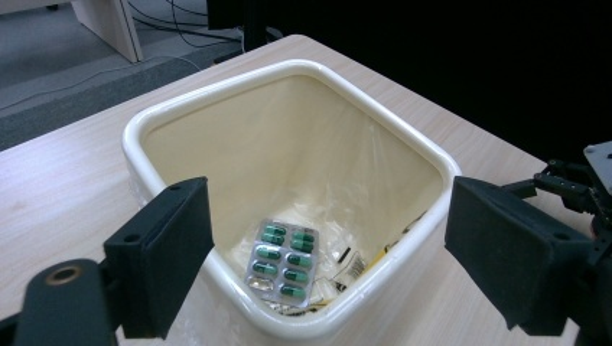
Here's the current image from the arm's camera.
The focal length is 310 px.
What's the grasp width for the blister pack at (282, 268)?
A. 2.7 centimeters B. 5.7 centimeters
B. 5.7 centimeters
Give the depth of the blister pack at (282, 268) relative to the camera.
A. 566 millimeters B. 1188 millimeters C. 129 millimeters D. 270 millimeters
D. 270 millimeters
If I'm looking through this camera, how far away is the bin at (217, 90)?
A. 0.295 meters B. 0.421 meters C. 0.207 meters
C. 0.207 meters
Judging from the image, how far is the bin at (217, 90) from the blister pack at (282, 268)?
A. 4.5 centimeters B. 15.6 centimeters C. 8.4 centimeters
B. 15.6 centimeters
